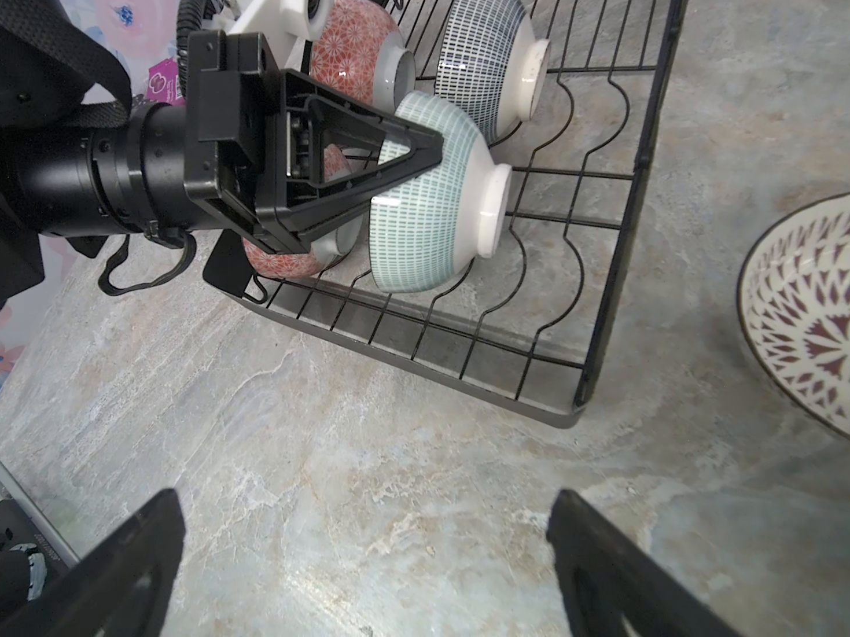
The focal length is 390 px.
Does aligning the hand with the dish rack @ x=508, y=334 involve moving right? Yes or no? Yes.
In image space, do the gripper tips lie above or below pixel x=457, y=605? The gripper tips appear above pixel x=457, y=605 in the 2D image.
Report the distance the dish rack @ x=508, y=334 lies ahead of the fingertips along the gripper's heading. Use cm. 18 cm from the fingertips.
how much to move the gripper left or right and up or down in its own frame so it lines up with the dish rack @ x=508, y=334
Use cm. It's 10 cm to the right and 6 cm down.
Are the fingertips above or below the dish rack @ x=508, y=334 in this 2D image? In the 2D image, the fingertips are below the dish rack @ x=508, y=334.
